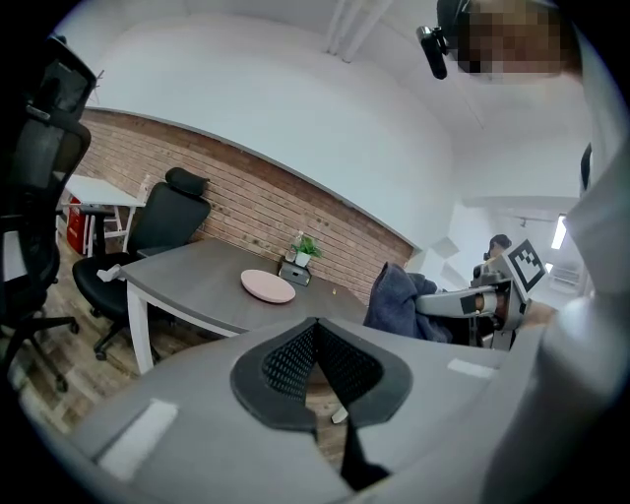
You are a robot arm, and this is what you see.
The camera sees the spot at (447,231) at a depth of 123.0 centimeters.
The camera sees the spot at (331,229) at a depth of 122.5 centimeters.
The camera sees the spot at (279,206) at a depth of 108.9 centimeters.
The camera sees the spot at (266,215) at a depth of 107.4 centimeters.
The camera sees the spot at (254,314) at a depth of 43.1 centimeters.
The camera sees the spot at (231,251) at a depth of 89.7 centimeters.
